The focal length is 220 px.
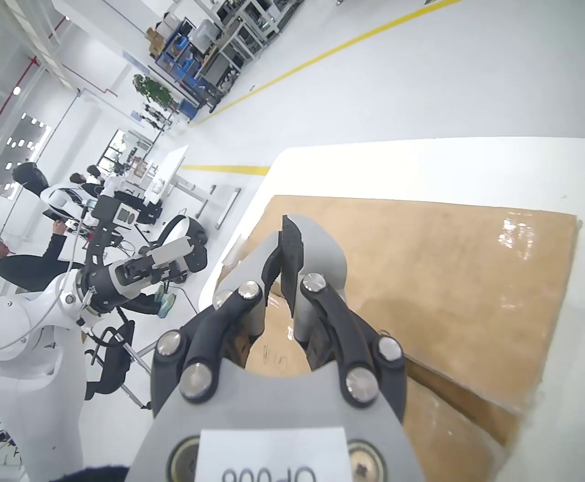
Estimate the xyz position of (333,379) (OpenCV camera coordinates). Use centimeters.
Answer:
(1.4, 4.1, 5.9)

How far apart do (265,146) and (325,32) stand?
1651 millimetres

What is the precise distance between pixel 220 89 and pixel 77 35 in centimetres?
437.5

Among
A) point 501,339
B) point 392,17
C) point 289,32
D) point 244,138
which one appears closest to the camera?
point 501,339

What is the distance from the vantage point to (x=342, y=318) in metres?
0.07

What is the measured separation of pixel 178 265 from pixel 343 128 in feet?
4.96

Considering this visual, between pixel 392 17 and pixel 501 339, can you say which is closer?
pixel 501 339

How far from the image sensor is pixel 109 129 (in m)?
6.08

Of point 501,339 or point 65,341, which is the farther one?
point 65,341

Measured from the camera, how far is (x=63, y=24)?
4.68 m

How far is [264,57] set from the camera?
3.65 meters

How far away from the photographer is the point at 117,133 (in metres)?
6.08

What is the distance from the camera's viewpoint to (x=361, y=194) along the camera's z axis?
1.400ft

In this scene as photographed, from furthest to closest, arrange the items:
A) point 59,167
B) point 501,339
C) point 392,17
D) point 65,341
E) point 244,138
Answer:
1. point 59,167
2. point 244,138
3. point 392,17
4. point 65,341
5. point 501,339

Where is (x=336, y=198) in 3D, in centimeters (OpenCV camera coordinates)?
(5.8, -3.9, 24.7)

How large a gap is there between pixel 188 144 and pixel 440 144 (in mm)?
5519

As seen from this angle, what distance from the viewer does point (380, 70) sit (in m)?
1.49

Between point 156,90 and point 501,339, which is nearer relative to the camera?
point 501,339

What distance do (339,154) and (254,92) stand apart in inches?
131.47

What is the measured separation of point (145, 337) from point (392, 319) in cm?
288.9

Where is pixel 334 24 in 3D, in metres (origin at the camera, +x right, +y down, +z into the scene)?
(0.584, -2.394, 2.349)

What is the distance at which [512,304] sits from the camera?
0.368ft

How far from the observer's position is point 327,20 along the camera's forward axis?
8.275 feet
